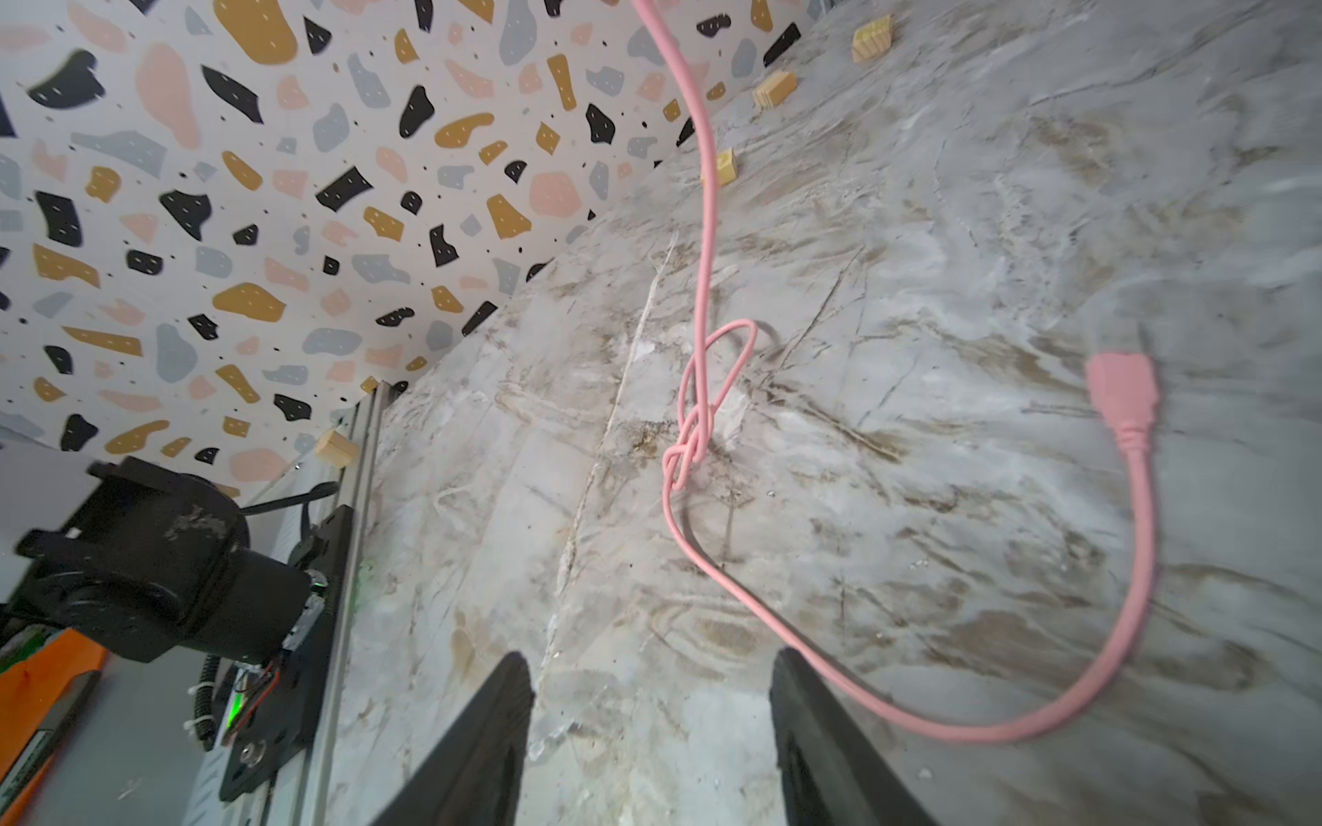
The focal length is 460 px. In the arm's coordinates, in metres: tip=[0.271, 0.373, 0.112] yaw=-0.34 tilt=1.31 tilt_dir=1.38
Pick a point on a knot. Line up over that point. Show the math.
Knot: at (687, 444)
Where the gripper would land: (789, 766)
Error right in the picture ≈ -0.024 m
Error up in the picture ≈ 0.137 m
Picture right, in the arm's axes = (cos(yaw), sin(yaw)) = (cos(-0.34), sin(-0.34)) = (0.943, -0.333)
Picture up, in the arm's axes = (-sin(yaw), cos(yaw)) = (0.333, 0.943)
Move = error right · picture right + error up · picture up = -0.024 · (0.943, -0.333) + 0.137 · (0.333, 0.943) = (0.023, 0.137) m
New position = tip + move = (0.271, 0.373) + (0.023, 0.137) = (0.294, 0.510) m
Length of the move = √(0.023² + 0.137²) = 0.139 m
Lined up already (within 0.02 m)? 0.139 ≥ 0.02, so no
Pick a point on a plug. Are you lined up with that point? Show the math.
Plug: at (1123, 393)
Where the gripper would land: (789, 766)
Error right in the picture ≈ 0.142 m
Error up in the picture ≈ 0.086 m
Picture right, in the arm's axes = (cos(yaw), sin(yaw)) = (cos(-0.34), sin(-0.34)) = (0.943, -0.333)
Picture up, in the arm's axes = (-sin(yaw), cos(yaw)) = (0.333, 0.943)
Move = error right · picture right + error up · picture up = 0.142 · (0.943, -0.333) + 0.086 · (0.333, 0.943) = (0.163, 0.034) m
New position = tip + move = (0.271, 0.373) + (0.163, 0.034) = (0.434, 0.407) m
Length of the move = √(0.163² + 0.034²) = 0.167 m
Lined up (within 0.02 m)? 0.167 ≥ 0.02, so no
